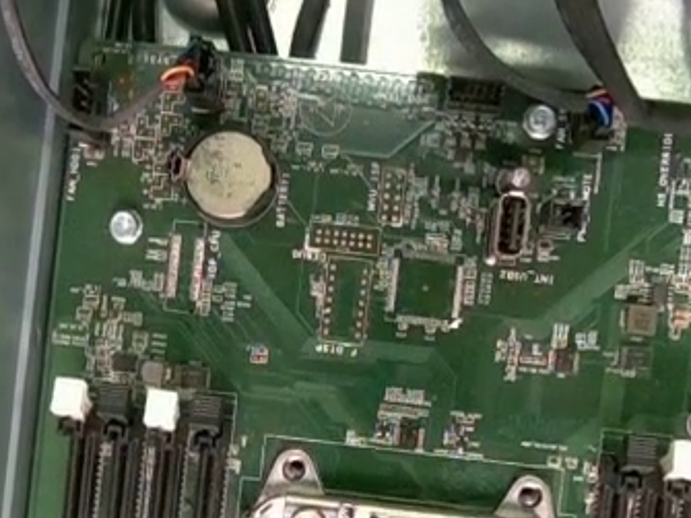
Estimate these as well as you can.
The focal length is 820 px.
[request] Tell me how far into the scene the green board @ (423, 314) sits, measured from the camera.
[reply] 19.3 centimeters
[request] which is nearer, pixel (609, 52) or pixel (477, 450)
[reply] pixel (609, 52)
[request] Pixel (104, 426) and pixel (374, 42): which one is nearer to the camera?
[reply] pixel (104, 426)
[request] Distance between the green board @ (423, 314) and pixel (477, 450) please
[reply] 3.5 centimeters
[request] Pixel (196, 316) is how far from the camera?
[reply] 19.4 centimeters
[request] How far does pixel (209, 135) lie from the point of view of this shot?
[reply] 19.2 centimeters
[request] Looking at this photo, what's the depth of pixel (516, 98)?
[reply] 19.6 centimeters
